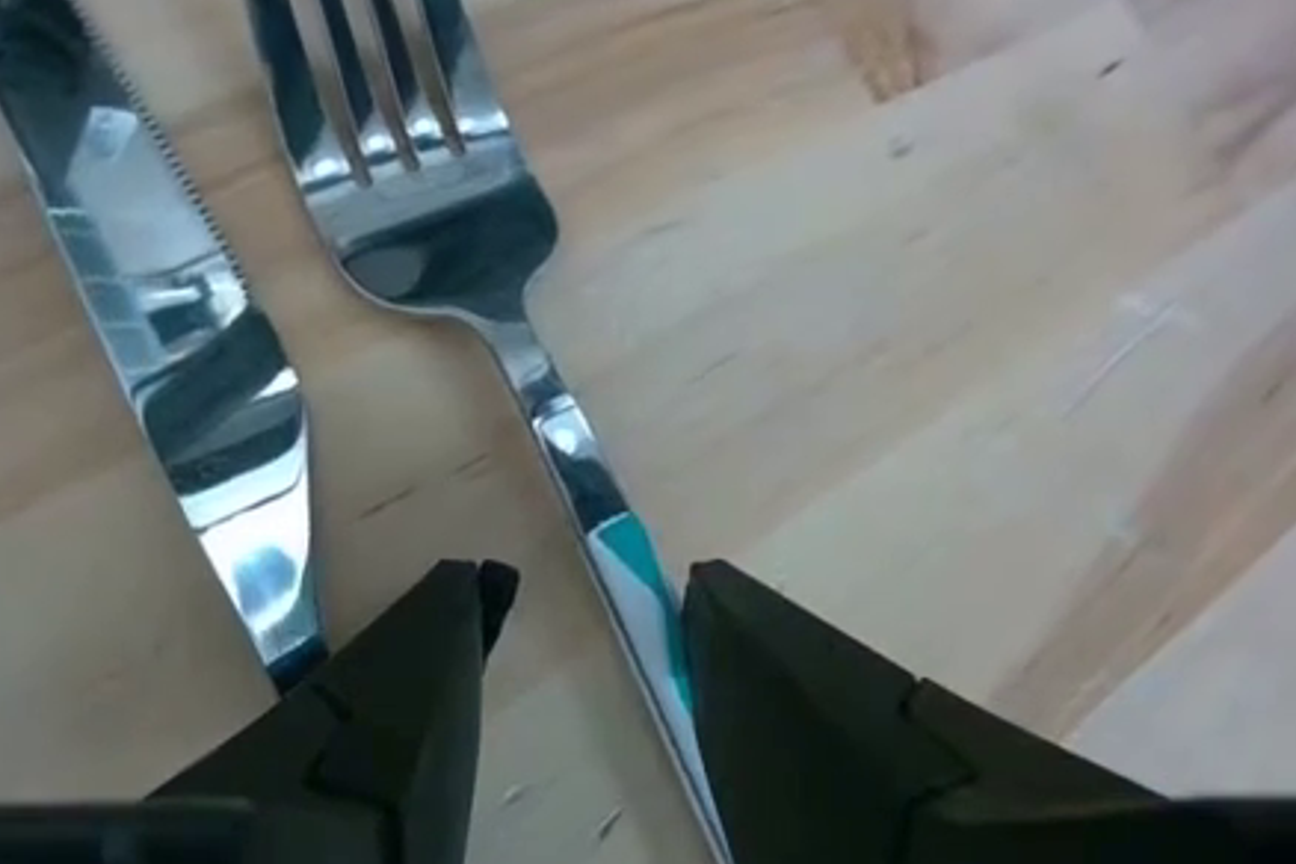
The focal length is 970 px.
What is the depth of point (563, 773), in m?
0.109
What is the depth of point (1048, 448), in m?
0.139
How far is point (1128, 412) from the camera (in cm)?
14.5
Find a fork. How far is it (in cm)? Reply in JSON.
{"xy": [433, 214], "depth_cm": 11.4}
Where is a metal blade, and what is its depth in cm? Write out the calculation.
Location: (208, 380)
Edges: (87, 312), (226, 246)
Size in pixels = √((226 − 87)² + (312 − 246)²) = 154 px
Physical size ≈ 1.6 cm
Depth = focal length × physical size ÷ size in pixels = 970 × 1.6 ÷ 154 = 10.1 cm
